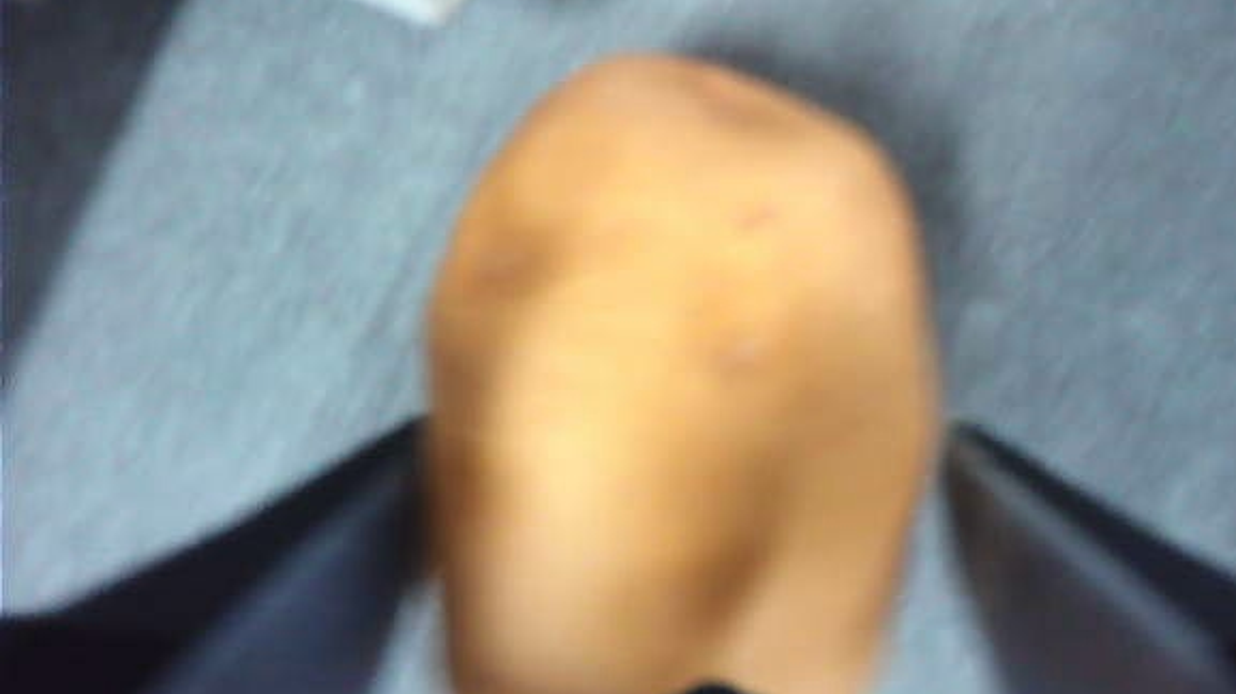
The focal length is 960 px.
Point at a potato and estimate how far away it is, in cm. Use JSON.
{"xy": [682, 435], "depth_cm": 9.6}
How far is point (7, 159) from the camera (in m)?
0.160
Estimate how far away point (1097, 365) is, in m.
0.152
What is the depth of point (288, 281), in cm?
15.7
